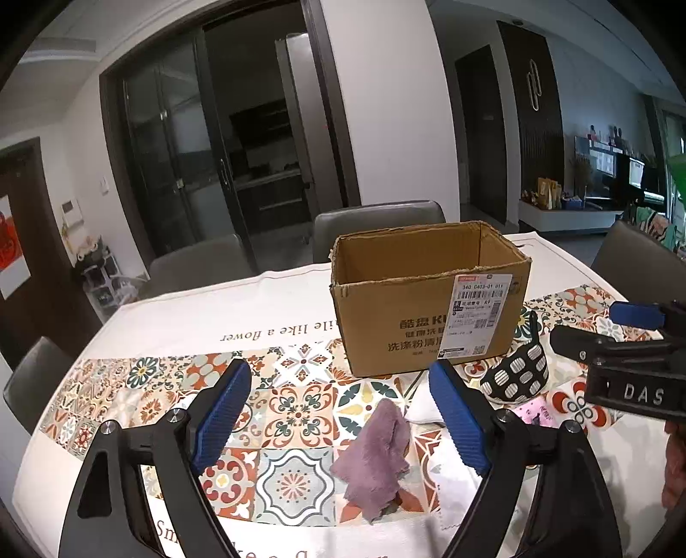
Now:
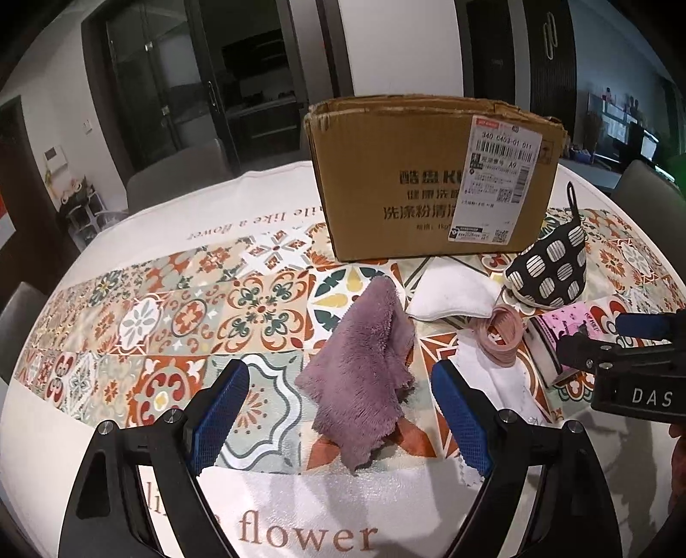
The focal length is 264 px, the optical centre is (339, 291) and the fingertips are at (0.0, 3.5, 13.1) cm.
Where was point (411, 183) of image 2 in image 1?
[408, 327]
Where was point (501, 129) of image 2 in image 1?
[478, 280]
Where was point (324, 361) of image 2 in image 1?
[349, 453]
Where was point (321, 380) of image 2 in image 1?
[347, 466]
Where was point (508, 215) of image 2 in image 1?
[484, 335]
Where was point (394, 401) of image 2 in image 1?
[395, 479]
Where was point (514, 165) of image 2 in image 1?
[488, 302]
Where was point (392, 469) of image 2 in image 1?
[395, 520]
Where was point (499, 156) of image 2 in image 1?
[476, 299]
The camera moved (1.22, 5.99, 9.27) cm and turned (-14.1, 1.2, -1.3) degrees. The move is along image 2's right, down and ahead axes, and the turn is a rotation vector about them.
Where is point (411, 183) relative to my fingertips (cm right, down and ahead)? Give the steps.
In image 1: (408, 327)
Lens distortion: too large to triangulate
Estimated depth ≈ 20.1 cm
Right of the camera ≈ 6.0 cm
Down from the camera ≈ -9.0 cm
From the fingertips = (right, down, depth) - fingertips = (6.0, -9.0, 20.1) - (0.0, 3.5, 13.1) = (6.0, -12.5, 7.0) cm
Between the fingers? no
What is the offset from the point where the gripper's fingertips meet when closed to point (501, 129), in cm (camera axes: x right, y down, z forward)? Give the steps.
In image 1: (478, 280)
Lens distortion: too large to triangulate
Estimated depth ≈ 15.3 cm
Right of the camera ≈ 13.0 cm
Down from the camera ≈ -13.1 cm
From the fingertips = (right, down, depth) - fingertips = (13.0, -13.1, 15.3) - (0.0, 3.5, 13.1) = (13.0, -16.6, 2.2) cm
Between the fingers? no
